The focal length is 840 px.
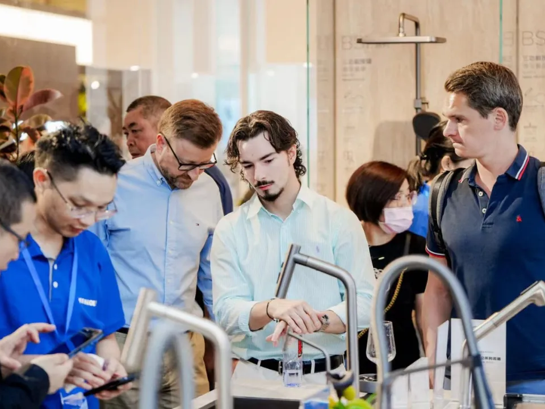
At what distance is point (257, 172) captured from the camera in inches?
106

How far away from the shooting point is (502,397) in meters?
2.20

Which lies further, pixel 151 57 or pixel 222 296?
pixel 151 57

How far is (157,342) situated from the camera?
4.14ft

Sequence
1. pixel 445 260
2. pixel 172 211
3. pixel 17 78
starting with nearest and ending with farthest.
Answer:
pixel 445 260 → pixel 172 211 → pixel 17 78

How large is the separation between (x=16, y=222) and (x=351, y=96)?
12.8 feet

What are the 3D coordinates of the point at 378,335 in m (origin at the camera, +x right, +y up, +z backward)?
(0.20, -0.25, -1.58)

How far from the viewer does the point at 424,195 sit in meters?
4.27

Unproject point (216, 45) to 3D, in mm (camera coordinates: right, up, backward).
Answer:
(-387, 1090, -5716)

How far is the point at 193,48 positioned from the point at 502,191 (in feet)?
11.5

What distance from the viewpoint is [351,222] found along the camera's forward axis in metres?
2.75

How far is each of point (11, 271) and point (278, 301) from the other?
0.70 m

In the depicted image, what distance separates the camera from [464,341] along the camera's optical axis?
1.97 m

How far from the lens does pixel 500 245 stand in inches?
99.9

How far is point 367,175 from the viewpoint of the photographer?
3767 millimetres

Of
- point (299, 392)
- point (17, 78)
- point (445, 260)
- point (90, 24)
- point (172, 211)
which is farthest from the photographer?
point (90, 24)

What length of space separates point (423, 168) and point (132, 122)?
1.55 m

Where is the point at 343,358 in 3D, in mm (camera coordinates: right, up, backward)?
(234, -510, -2768)

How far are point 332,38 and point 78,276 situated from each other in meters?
3.60

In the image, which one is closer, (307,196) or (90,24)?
(307,196)

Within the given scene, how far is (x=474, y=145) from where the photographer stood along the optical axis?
8.62 feet

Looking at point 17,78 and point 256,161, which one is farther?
point 17,78

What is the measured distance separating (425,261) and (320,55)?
4041 mm
